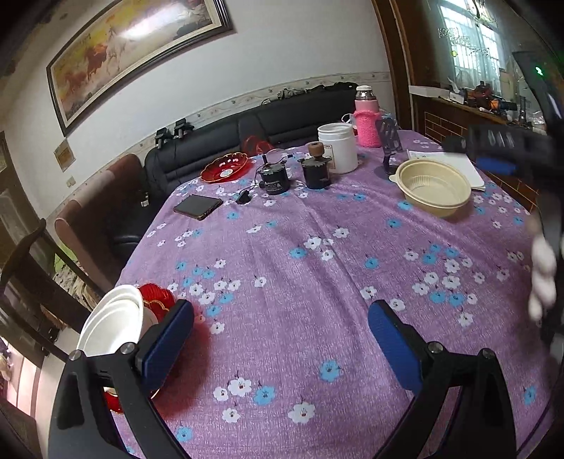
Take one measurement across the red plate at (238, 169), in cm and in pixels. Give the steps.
Physical size ≈ 16.2 cm
Edges: (201, 179), (248, 159)
Apparent size = √((248 − 201)² + (179 − 159)²) = 51 px
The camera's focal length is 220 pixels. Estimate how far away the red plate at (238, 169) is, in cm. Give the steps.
Depth = focal length × physical size / apparent size = 220 × 16.2 / 51 = 69.9 cm
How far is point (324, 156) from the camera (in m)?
0.470
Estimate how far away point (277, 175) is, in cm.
45.2
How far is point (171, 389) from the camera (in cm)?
19.1
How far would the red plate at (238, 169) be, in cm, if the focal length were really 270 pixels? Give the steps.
Depth = focal length × physical size / apparent size = 270 × 16.2 / 51 = 85.8 cm
